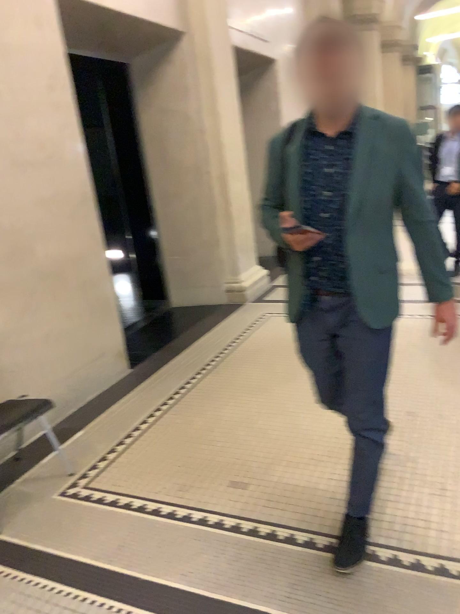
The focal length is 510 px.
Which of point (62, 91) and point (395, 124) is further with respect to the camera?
point (62, 91)

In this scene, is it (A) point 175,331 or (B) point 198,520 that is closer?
(B) point 198,520

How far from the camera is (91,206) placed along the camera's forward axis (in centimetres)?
364

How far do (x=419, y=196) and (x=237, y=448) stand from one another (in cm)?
162

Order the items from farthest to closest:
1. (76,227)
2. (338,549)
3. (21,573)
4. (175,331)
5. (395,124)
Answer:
(175,331) → (76,227) → (21,573) → (338,549) → (395,124)

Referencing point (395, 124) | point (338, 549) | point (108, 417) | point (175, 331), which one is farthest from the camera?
point (175, 331)

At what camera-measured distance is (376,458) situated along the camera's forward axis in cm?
195

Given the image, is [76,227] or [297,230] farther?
[76,227]

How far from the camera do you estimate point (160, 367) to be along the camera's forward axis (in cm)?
401

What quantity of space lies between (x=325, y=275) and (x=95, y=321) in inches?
90.2

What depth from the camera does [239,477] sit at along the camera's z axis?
248cm

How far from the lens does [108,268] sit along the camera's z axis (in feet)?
12.9

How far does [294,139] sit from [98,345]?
2.42 m

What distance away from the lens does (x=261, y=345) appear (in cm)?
420

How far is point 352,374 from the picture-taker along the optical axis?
188 centimetres

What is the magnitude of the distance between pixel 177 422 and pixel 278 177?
1769 mm

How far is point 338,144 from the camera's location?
1.74 metres

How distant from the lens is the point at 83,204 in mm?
3564

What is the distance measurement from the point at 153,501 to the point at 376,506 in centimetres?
101

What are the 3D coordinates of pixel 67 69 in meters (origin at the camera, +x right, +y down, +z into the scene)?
(-1.10, -1.58, 3.42)

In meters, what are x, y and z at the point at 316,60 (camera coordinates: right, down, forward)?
(0.27, -0.77, 1.60)

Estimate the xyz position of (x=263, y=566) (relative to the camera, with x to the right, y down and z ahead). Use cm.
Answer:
(12, 99, 193)

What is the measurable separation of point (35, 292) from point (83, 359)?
636 mm
